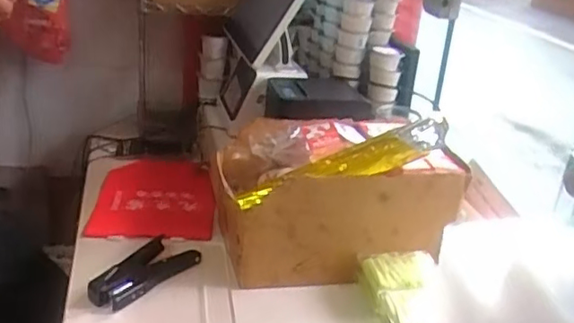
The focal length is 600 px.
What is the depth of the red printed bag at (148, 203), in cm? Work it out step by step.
Edge pixels: (96, 200), (215, 203)
Real size ≈ 21.9 cm
Size in the image = √((215 - 96)² + (203 - 200)²) = 119 px
Distance from the camera = focal length × real size / size in the image = 600 × 21.9 / 119 = 110.4 cm
